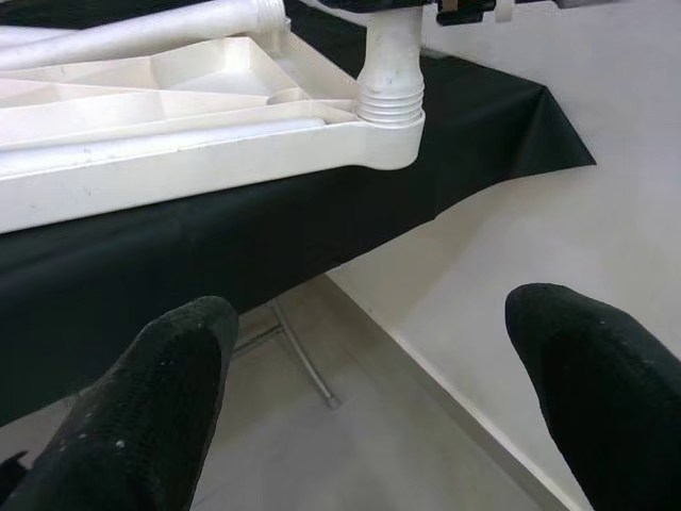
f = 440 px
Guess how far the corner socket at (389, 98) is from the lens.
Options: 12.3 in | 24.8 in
12.3 in
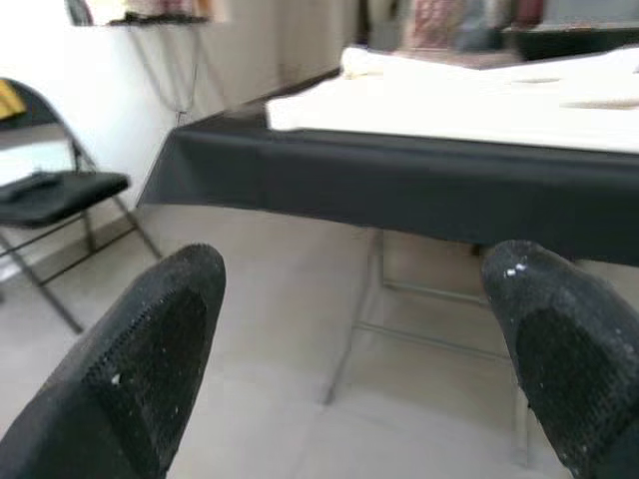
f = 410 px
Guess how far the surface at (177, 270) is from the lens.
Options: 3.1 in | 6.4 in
3.1 in
